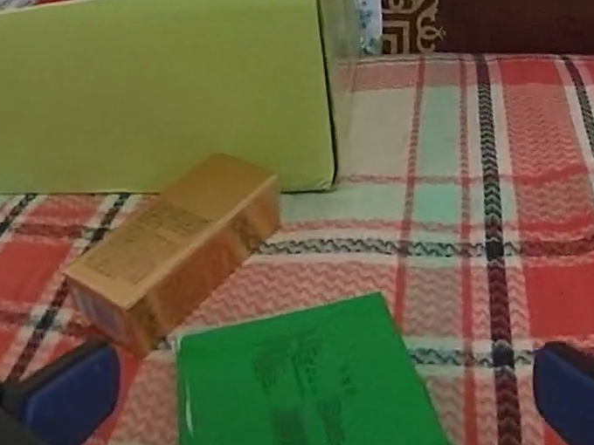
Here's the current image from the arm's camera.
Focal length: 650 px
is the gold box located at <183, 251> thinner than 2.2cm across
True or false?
false

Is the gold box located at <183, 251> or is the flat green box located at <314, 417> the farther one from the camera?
the gold box

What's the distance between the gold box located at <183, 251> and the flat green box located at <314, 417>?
0.077m

